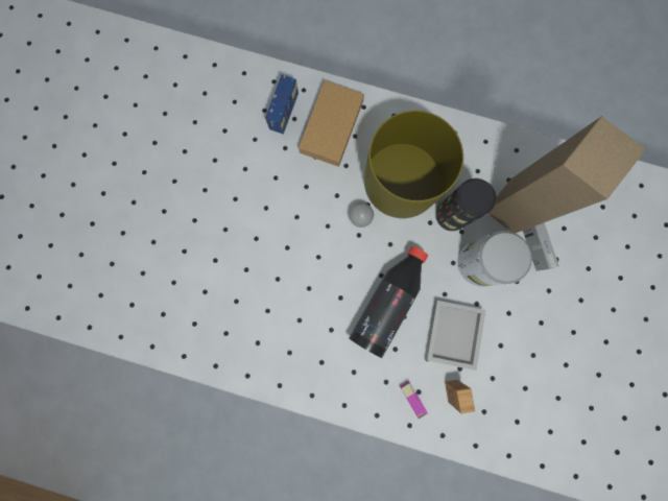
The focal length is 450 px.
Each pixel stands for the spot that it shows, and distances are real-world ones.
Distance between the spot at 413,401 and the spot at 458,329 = 13.1 centimeters
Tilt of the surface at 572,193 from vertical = 0 degrees
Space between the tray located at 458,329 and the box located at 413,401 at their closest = 4.2 centimeters
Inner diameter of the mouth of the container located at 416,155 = 12.5 centimeters
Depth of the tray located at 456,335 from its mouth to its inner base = 1.7 centimeters
